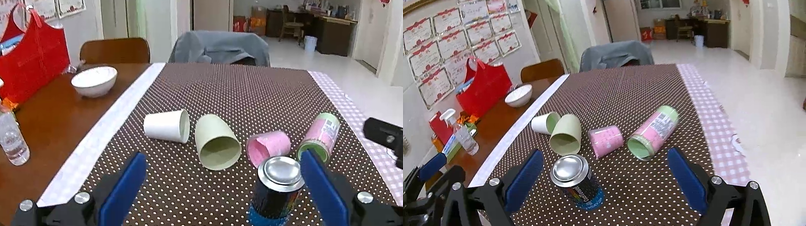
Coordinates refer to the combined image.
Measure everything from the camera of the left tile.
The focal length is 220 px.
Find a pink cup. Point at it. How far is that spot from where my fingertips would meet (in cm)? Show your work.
Where the fingertips would meet: pixel (221, 151), depth: about 13.1 cm
Pink cup: pixel (267, 147), depth: about 38.0 cm
Forward = object depth - fingertip depth = 38.0 - 13.1 = 24.9 cm
Right of the fingertips: about 8.3 cm
Down from the fingertips: about 6.1 cm
Total distance = sqrt(forward^2 + right^2 + down^2) = sqrt(24.9^2 + 8.3^2 + 6.1^2) = 26.9 cm
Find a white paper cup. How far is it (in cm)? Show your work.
Location: (166, 126)
Edge pixels: (165, 111), (168, 141)
Apparent size = sqrt((168 - 165)^2 + (141 - 111)^2) = 30 px
Actual size: about 6.3 cm
Depth = focal length * actual size / apparent size = 220 * 6.3 / 30 = 46.2 cm
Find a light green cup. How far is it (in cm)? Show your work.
Location: (216, 147)
Edge pixels: (210, 113), (223, 169)
Apparent size = sqrt((223 - 210)^2 + (169 - 113)^2) = 57 px
Actual size: about 11.6 cm
Depth = focal length * actual size / apparent size = 220 * 11.6 / 57 = 44.8 cm
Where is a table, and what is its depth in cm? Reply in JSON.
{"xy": [237, 86], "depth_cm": 73.3}
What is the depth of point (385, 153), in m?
0.420
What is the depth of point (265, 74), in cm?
84.0
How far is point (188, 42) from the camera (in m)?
1.121
